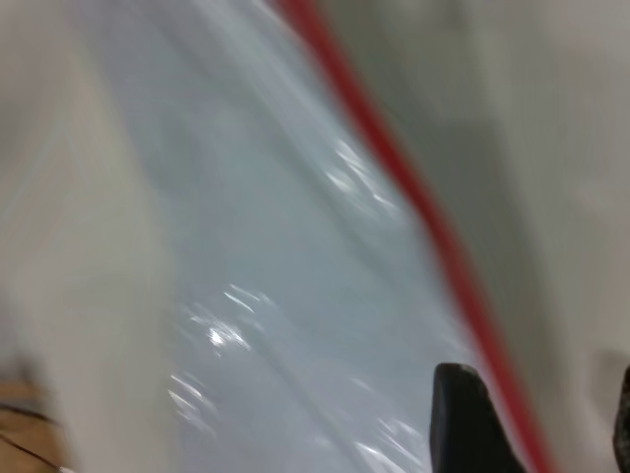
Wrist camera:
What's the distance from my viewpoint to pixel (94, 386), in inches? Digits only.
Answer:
16.3
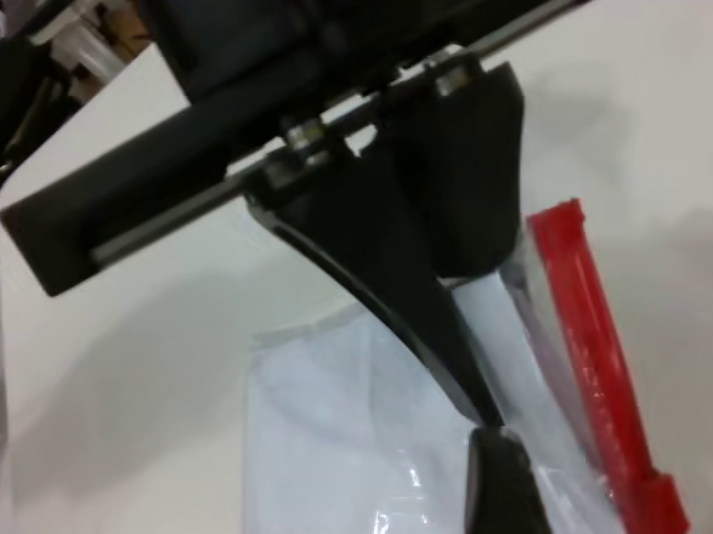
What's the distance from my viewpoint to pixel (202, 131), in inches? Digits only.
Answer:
5.3
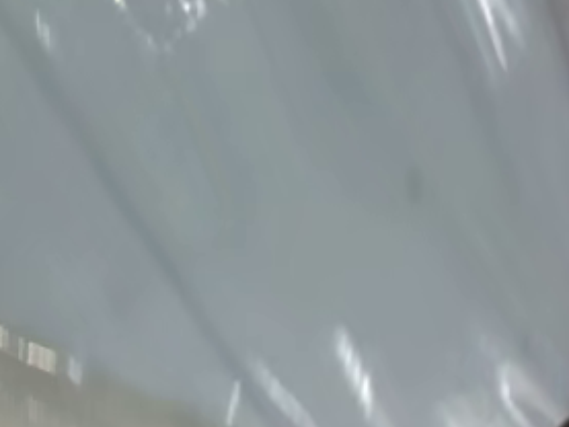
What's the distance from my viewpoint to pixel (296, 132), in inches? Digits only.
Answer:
7.2
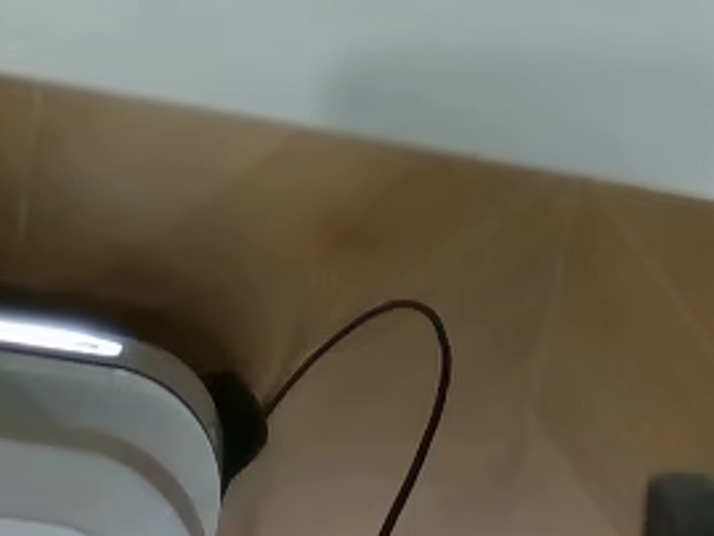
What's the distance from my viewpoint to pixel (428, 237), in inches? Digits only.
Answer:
46.2
